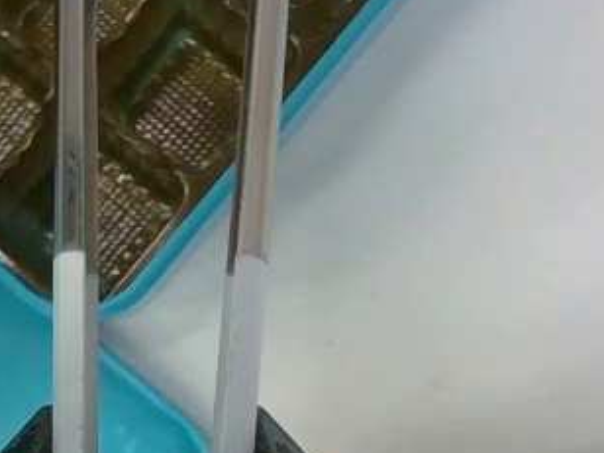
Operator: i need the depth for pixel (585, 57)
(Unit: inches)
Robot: 10.8
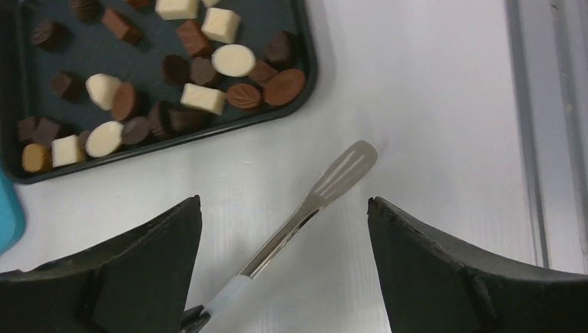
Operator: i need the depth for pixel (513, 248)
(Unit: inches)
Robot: 9.4
